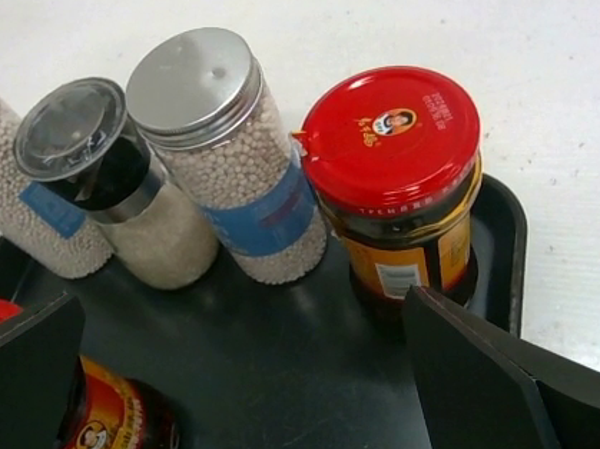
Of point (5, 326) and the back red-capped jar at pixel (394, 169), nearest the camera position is point (5, 326).
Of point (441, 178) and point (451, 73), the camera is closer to point (441, 178).
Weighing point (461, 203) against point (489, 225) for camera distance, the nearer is point (461, 203).
